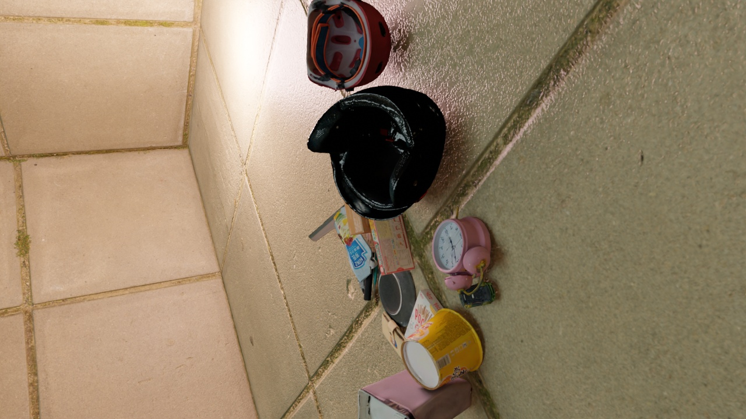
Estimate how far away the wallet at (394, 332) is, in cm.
131.5
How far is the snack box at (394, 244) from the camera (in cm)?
123.0
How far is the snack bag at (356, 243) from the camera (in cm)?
139.7
